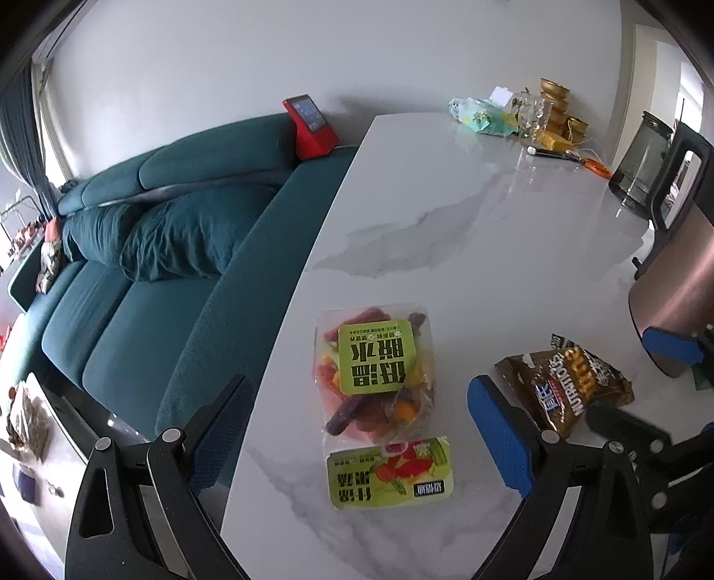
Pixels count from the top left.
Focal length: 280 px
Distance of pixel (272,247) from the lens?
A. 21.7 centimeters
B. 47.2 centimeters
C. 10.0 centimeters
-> B.
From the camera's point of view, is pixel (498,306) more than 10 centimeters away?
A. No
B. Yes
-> B.
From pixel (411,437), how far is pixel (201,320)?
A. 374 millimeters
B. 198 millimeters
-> A.
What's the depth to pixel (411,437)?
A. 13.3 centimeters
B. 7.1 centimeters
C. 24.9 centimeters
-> A.
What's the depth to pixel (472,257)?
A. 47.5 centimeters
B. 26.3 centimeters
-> B.
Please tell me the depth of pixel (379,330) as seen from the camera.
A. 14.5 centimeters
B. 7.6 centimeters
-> A.
